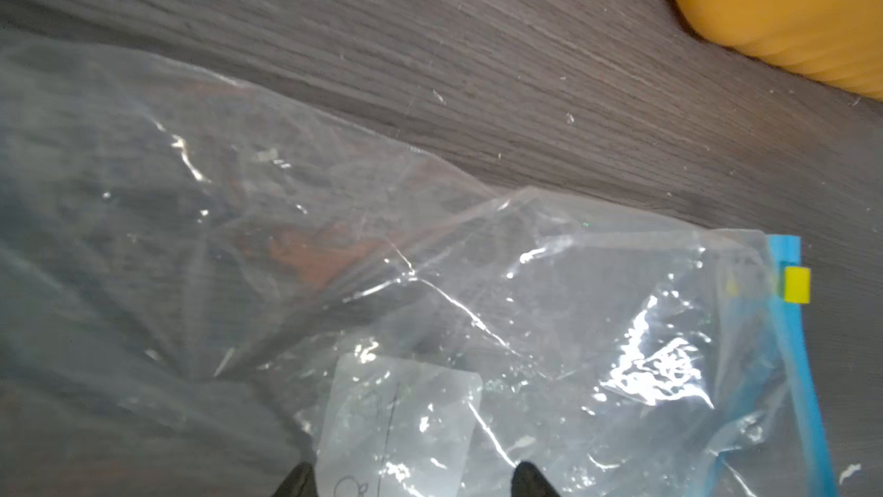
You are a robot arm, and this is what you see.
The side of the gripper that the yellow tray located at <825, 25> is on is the right.
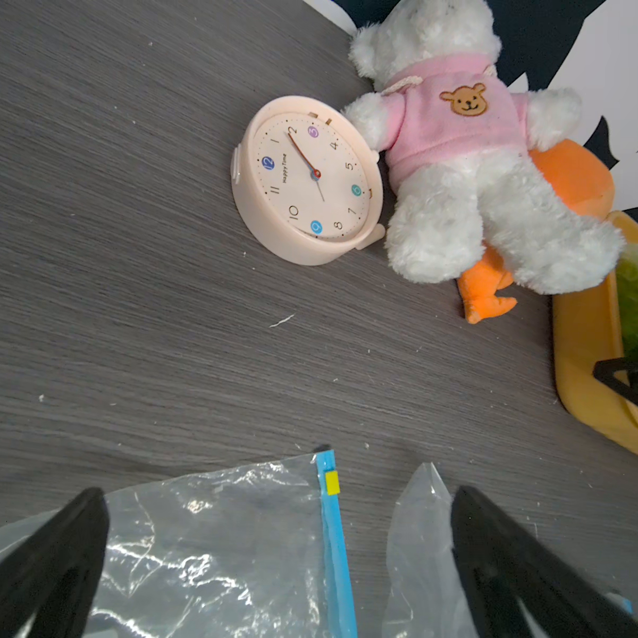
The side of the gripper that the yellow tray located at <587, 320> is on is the right.
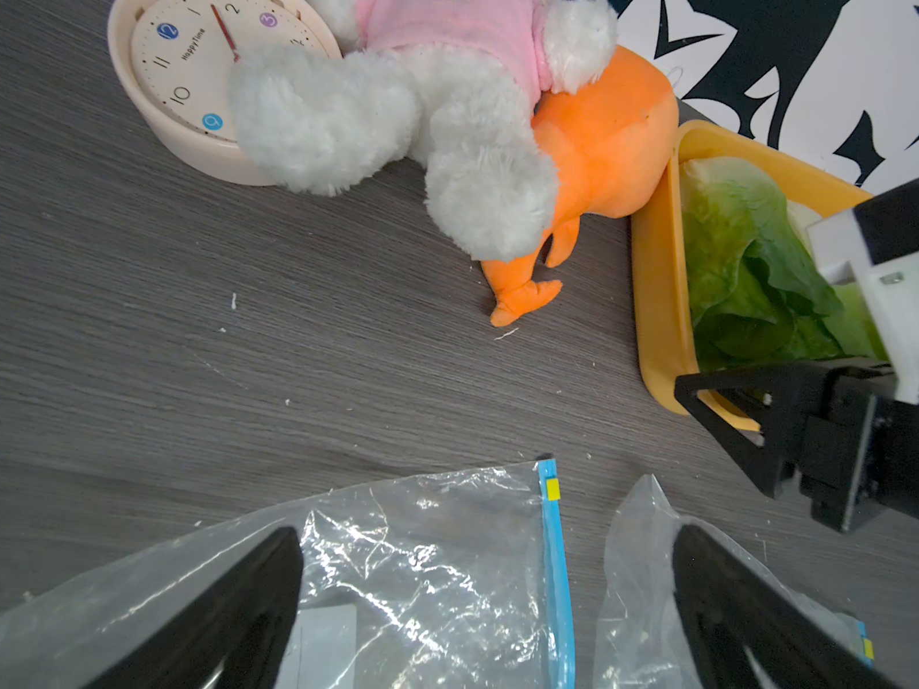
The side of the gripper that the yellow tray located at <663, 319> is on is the right.
